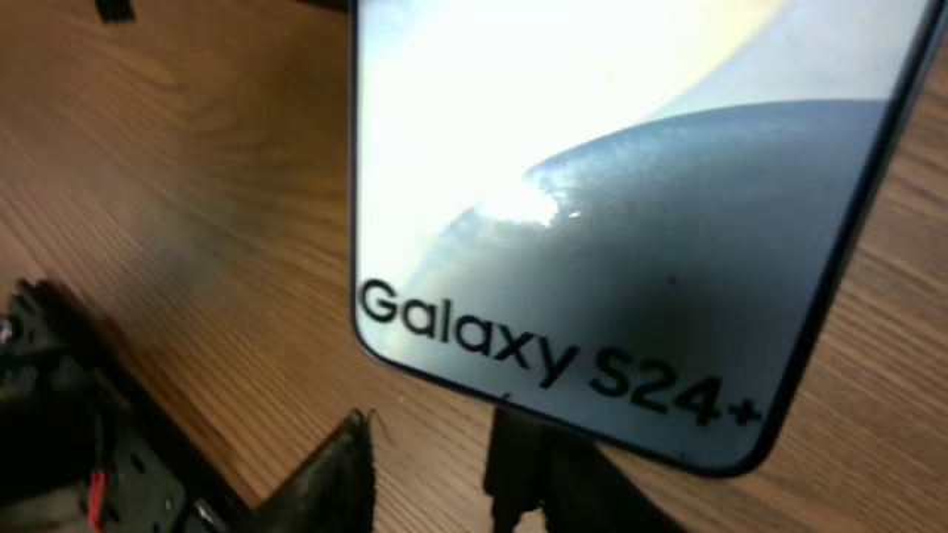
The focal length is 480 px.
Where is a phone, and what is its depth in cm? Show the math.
Position in the image: (619, 150)
Edge pixels: (351, 237), (855, 237)
Size in the image = 855 - 351 = 504 px
True size ≈ 7.6 cm
Depth = focal length × true size / size in the image = 480 × 7.6 / 504 = 7.2 cm
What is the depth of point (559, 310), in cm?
7.8
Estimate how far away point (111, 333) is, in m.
0.364
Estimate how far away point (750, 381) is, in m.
0.070
